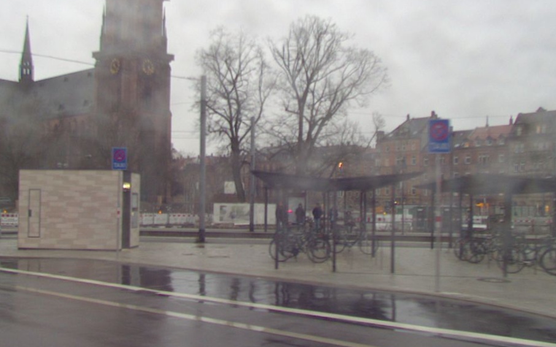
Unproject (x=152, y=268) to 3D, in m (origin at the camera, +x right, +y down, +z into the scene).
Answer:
(-3.27, 2.40, 15.65)

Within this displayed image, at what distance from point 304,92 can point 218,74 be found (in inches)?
394

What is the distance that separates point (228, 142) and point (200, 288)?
3755 cm

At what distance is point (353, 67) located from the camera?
6343cm

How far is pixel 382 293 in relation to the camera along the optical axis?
11.6m

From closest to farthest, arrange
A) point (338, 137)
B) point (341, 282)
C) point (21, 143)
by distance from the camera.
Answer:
point (341, 282) < point (338, 137) < point (21, 143)

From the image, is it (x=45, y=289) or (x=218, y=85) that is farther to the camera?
(x=218, y=85)

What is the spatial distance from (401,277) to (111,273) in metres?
10.5

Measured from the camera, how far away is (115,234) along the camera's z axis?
2095 centimetres

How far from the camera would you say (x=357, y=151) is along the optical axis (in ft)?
197

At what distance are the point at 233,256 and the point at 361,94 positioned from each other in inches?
1661

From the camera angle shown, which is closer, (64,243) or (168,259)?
(168,259)

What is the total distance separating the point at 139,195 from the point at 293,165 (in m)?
44.3

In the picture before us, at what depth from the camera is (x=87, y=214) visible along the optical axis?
21011 millimetres

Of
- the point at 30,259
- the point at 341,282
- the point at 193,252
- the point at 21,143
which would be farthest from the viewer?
the point at 21,143

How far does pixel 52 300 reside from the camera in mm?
20742

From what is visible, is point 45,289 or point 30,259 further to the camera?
point 45,289

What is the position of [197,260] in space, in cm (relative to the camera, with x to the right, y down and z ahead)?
(-253, 266, 1898)

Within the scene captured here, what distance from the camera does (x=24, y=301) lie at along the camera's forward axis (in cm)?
2081

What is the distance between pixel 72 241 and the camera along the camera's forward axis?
68.8ft

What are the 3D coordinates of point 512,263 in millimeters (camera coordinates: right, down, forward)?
(6144, 2318, 16568)

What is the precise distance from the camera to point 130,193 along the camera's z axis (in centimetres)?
2249

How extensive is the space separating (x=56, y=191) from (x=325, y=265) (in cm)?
993
